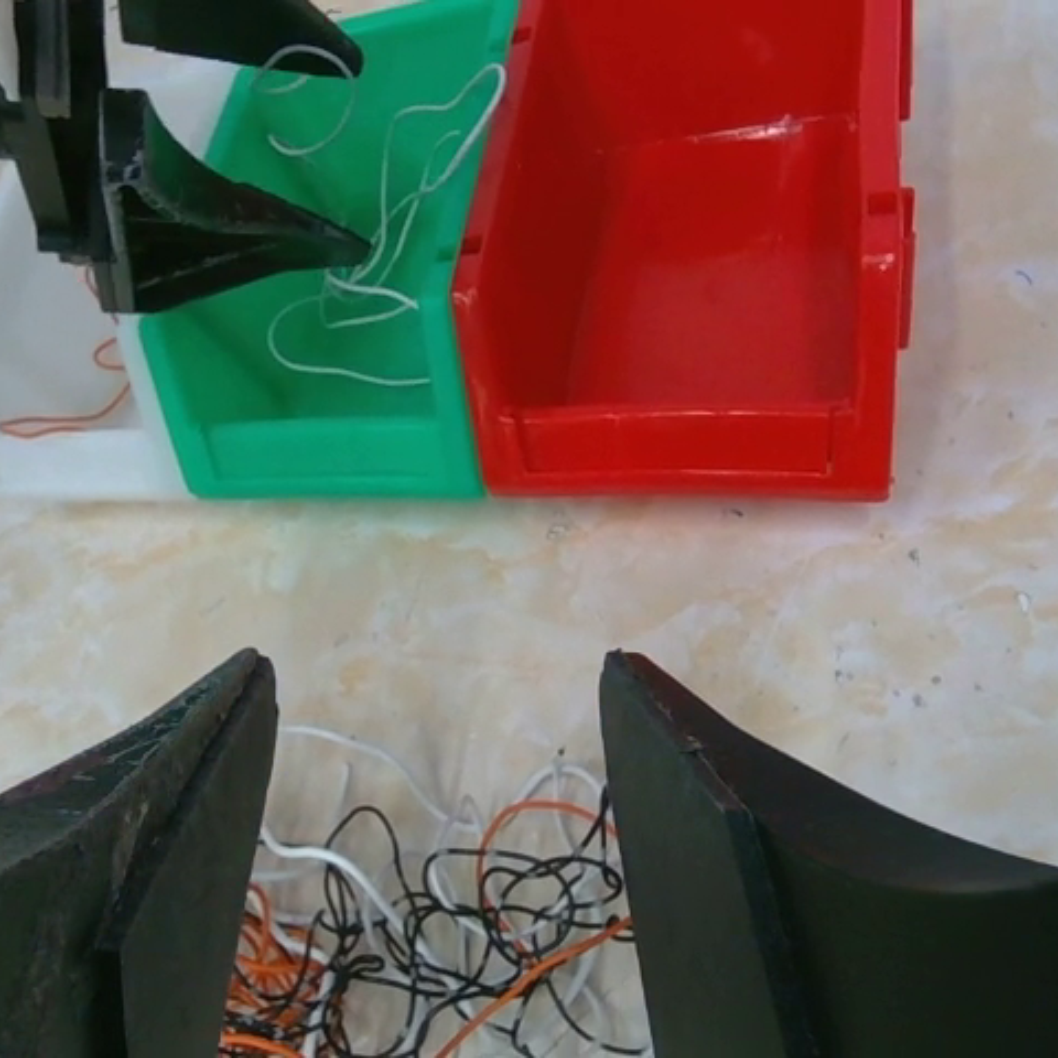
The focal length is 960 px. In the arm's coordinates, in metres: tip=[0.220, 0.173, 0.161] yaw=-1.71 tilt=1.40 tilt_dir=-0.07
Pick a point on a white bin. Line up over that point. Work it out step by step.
White bin: at (16, 331)
Where the gripper would land: (662, 850)
Error right in the picture ≈ -0.246 m
Error up in the picture ≈ 0.227 m
Picture right, in the arm's axes = (cos(yaw), sin(yaw)) = (cos(-1.71), sin(-1.71)) = (-0.139, -0.990)
Picture up, in the arm's axes = (-sin(yaw), cos(yaw)) = (0.990, -0.139)
Move = error right × picture right + error up × picture up = -0.246 × (-0.139, -0.990) + 0.227 × (0.990, -0.139) = (0.259, 0.212) m
Goal = tip + move = (0.220, 0.173) + (0.259, 0.212) = (0.479, 0.385) m
Length of the move = √(0.259² + 0.212²) = 0.335 m
Lined up before the move (within 0.02 m)? 0.335 ≥ 0.02, so no
